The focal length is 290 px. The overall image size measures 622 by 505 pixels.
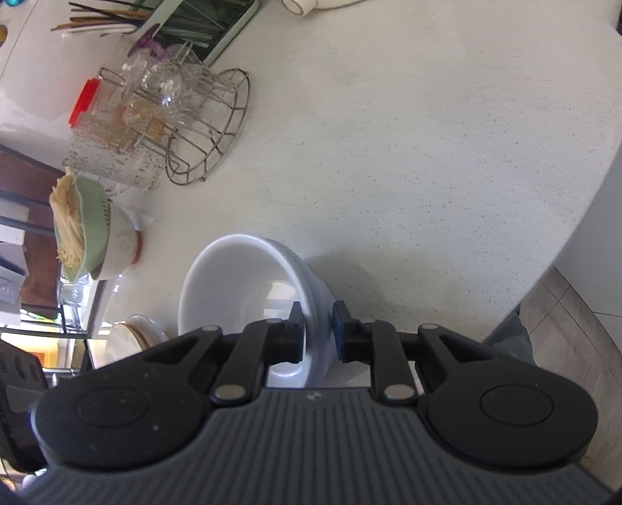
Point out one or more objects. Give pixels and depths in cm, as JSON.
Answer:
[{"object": "white bowl", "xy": [241, 280], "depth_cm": 18.3}]

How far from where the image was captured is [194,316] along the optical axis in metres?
0.17

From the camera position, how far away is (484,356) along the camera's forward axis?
0.07 meters

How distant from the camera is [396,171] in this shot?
0.620 feet

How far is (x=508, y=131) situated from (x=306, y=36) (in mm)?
241

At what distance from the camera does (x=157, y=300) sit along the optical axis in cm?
32.3

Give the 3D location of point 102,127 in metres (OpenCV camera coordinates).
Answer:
(-0.285, -0.149, 0.282)

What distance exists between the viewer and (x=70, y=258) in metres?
0.30

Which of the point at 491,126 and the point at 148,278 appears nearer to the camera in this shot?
the point at 491,126

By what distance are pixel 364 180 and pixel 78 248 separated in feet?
1.20

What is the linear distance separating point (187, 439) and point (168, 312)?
31.0 centimetres

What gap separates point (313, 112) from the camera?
0.24 metres

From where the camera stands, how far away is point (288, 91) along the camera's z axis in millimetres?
261

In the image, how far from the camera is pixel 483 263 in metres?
0.15

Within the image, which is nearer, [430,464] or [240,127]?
[430,464]

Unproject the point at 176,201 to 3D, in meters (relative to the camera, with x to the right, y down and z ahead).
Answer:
(-0.179, -0.049, 0.334)

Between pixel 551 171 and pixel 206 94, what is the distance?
0.966 feet
